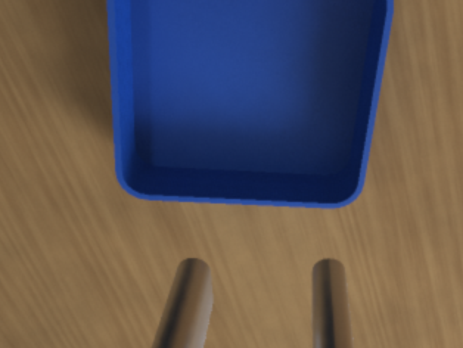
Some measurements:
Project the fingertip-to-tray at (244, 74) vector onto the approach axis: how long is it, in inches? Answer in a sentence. In the gripper's forward direction, the gap from the tips to the tray at (244, 74) measures 9.4in.
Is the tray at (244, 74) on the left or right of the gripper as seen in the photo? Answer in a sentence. Relative to the gripper, the tray at (244, 74) is on the left.
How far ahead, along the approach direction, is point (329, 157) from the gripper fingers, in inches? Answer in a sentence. Looking down the gripper's axis, the fingertips are behind point (329, 157) by 9.6in.
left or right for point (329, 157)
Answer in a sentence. To bring the tool in line with point (329, 157), nudge it right.
